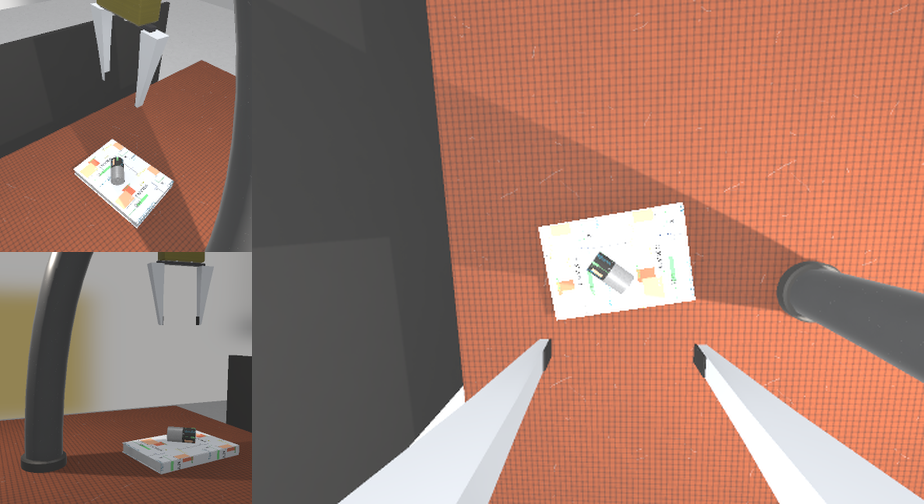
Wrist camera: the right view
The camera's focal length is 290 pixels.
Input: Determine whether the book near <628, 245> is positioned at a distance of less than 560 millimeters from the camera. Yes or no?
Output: yes
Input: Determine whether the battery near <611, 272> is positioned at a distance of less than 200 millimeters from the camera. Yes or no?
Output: no
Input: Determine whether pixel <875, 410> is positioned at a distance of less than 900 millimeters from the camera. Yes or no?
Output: yes
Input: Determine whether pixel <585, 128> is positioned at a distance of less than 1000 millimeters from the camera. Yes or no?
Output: yes
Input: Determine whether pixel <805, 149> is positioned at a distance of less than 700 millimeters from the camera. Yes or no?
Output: yes
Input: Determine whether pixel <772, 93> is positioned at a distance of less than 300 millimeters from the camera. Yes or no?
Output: no
